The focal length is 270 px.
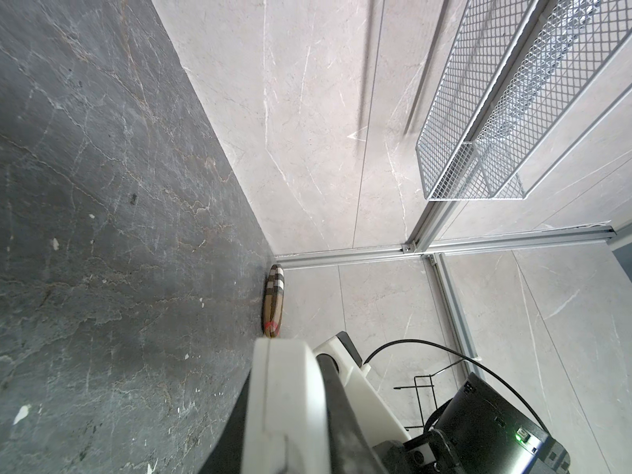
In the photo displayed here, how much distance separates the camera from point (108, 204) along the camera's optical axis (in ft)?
0.518

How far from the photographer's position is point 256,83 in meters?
0.333

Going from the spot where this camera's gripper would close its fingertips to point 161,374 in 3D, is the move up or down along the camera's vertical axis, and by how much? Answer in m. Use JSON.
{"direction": "down", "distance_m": 0.053}

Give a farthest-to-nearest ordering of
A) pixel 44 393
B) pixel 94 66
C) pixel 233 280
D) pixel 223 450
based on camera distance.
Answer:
pixel 233 280, pixel 94 66, pixel 44 393, pixel 223 450

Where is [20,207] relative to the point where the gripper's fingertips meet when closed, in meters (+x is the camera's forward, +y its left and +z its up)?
(0.012, 0.125, 0.059)

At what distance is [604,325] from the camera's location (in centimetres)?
74.2

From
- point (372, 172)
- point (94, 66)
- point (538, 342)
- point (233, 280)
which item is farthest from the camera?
point (538, 342)

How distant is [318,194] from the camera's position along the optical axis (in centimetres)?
56.3

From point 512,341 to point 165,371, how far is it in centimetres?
82.5

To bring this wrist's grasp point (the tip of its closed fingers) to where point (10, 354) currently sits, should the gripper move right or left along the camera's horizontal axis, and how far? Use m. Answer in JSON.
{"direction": "left", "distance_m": 0.119}

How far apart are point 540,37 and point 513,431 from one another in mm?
371

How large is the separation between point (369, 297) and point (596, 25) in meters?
0.650

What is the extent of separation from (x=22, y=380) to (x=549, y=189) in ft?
2.744

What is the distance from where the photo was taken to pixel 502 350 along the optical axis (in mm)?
727

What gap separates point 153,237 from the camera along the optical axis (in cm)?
20.2

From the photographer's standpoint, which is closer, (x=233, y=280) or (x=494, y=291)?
(x=233, y=280)

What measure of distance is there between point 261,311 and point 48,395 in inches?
16.47

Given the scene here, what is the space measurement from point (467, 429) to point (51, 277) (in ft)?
0.966

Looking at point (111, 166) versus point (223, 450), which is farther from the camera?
point (111, 166)

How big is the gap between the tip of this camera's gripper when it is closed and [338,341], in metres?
0.132

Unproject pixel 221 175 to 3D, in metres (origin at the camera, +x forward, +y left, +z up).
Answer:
(0.361, 0.135, 0.082)

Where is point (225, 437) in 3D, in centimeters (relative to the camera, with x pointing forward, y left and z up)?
(6.5, 2.3, -4.6)

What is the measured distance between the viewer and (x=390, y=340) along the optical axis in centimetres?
75.4

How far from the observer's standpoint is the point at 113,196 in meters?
0.162

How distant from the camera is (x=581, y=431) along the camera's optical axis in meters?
0.657

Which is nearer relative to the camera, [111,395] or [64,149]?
[64,149]

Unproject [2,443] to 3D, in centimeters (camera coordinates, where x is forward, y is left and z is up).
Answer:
(9.9, 12.5, -7.7)
